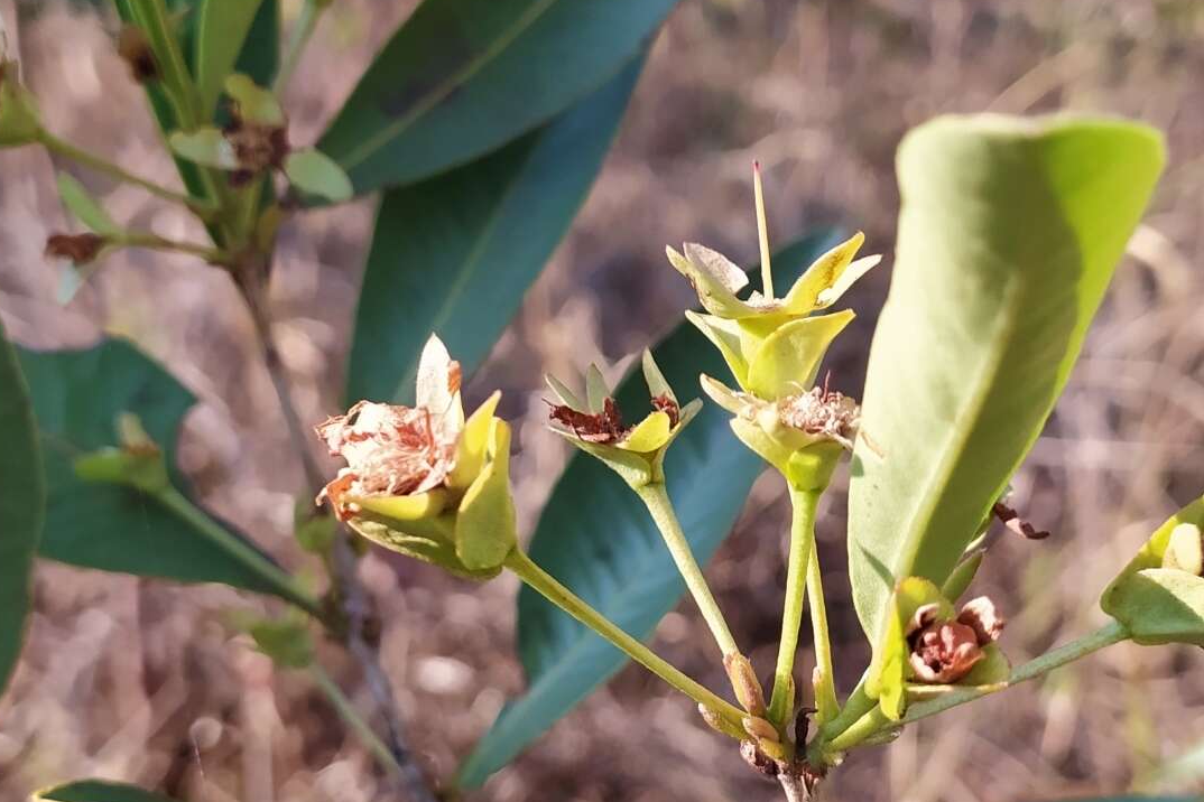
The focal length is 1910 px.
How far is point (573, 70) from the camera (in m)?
0.369
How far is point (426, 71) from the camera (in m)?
0.373
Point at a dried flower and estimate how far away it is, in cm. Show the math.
Location: (428, 473)
Opposite edges: (376, 400), (492, 571)
Span in pixels = √((492 - 376)² + (571 - 400)²) = 207 px
Actual span ≈ 2.3 cm
Depth = focal length × actual span / span in pixels = 1910 × 2.3 / 207 = 21.2 cm
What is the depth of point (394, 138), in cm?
37.2
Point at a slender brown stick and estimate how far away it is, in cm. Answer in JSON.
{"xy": [369, 652], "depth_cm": 34.4}
